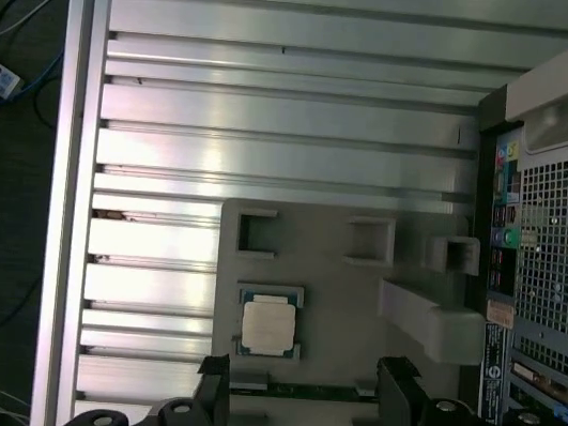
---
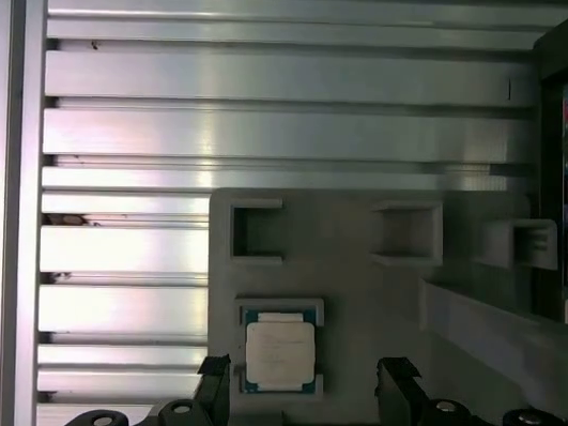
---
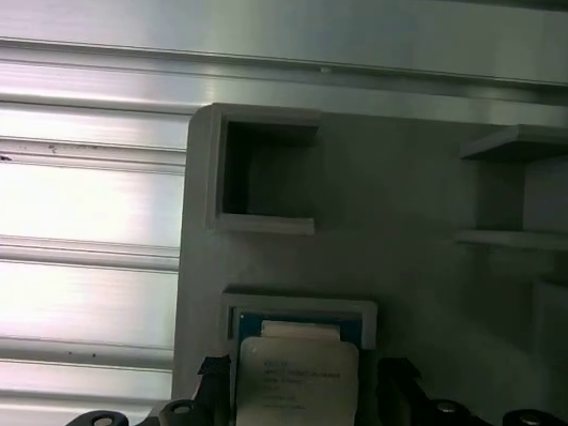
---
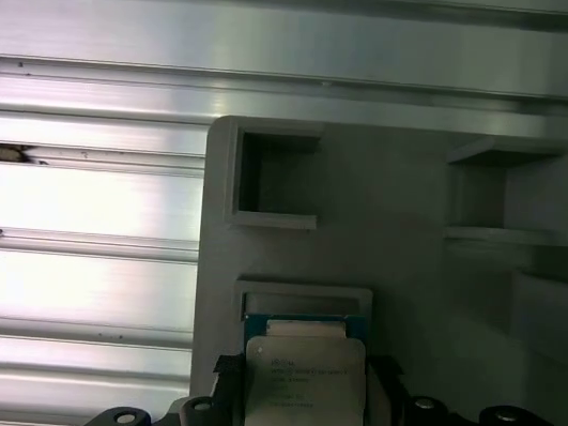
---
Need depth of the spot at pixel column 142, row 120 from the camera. 19 centimetres
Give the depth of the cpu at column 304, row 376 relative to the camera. 15 centimetres
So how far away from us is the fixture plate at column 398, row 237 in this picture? 19 centimetres
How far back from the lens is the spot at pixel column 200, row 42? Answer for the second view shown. 29 centimetres
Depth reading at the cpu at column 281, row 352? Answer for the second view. 26 centimetres
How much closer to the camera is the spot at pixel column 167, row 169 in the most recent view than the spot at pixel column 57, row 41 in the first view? 99 centimetres
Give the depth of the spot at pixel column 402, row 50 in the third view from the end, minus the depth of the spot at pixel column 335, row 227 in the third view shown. 13 centimetres
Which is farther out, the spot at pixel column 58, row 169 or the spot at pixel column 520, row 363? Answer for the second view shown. the spot at pixel column 58, row 169
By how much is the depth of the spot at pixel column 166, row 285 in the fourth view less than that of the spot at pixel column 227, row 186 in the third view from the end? 9 centimetres
